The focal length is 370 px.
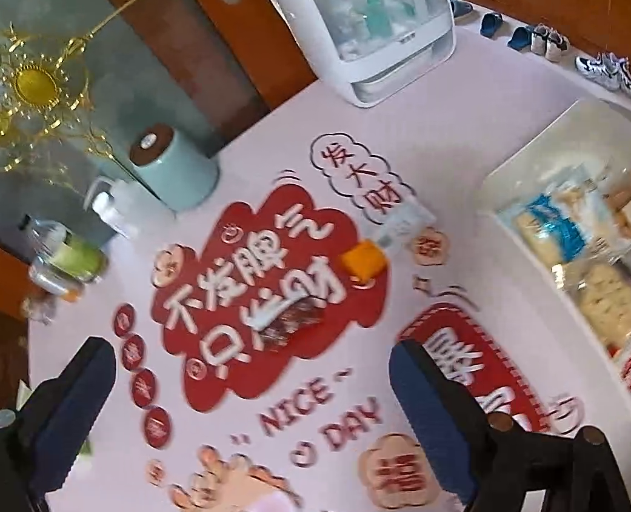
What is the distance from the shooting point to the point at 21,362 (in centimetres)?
124.6

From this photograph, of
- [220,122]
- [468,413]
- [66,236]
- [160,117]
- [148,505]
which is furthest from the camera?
[220,122]

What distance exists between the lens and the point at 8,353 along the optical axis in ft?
3.923

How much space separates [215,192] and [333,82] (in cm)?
27.5

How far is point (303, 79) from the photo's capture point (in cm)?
67.8

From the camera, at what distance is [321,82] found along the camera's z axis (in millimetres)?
660

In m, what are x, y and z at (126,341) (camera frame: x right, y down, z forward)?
(-0.297, 0.142, 0.533)

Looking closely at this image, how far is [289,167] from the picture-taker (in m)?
0.588

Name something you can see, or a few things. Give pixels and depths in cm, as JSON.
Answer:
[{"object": "teal canister", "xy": [177, 171], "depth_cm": 55.0}, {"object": "pale packet", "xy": [402, 225], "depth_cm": 47.4}, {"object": "orange packet", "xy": [363, 263], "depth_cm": 45.3}, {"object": "white tray", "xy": [547, 146], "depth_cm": 38.3}, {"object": "dark brown packet", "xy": [290, 322], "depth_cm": 44.8}]

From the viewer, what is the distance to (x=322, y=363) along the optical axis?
42.6cm

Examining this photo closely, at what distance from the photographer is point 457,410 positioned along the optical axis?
0.081 meters

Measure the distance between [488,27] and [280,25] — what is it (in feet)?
5.348

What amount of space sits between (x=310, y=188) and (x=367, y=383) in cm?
29.4

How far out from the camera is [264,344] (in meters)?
0.460

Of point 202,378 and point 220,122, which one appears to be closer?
point 202,378

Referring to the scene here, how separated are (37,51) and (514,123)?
0.736 meters

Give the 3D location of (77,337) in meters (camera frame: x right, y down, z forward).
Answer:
(-0.433, 0.158, 0.576)

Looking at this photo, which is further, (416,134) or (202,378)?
(416,134)
